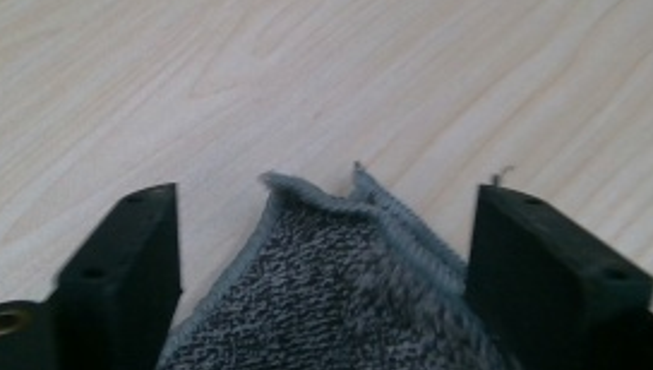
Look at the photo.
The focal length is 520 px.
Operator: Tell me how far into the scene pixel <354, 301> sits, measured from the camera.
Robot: ~13.3 centimeters
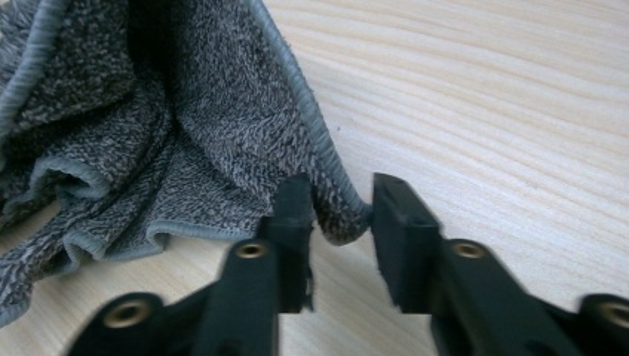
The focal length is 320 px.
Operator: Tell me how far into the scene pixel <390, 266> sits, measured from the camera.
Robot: ~8.3 centimeters
